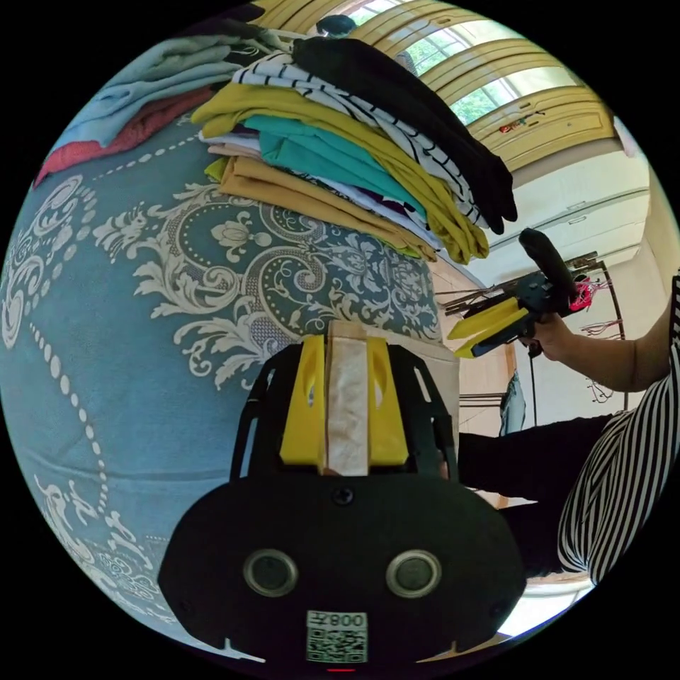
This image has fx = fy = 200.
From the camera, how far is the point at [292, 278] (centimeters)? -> 17 centimeters
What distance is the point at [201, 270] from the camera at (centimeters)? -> 13 centimeters
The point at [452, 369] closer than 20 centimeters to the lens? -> nope
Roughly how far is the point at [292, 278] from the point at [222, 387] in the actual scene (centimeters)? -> 11 centimeters
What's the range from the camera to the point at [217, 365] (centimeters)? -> 12 centimeters
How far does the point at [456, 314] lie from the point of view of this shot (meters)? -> 1.49 meters
